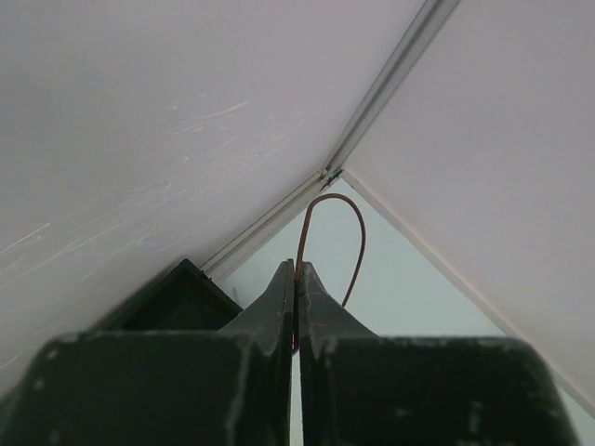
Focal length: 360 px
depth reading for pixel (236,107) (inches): 11
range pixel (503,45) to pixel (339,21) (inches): 10
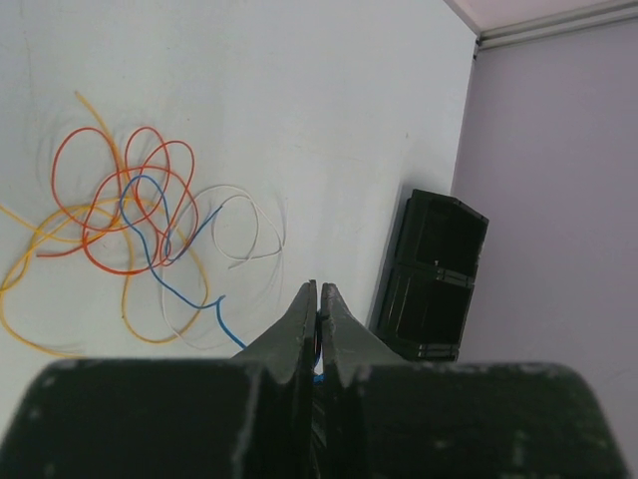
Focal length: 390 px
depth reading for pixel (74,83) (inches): 12
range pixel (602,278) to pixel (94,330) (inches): 29
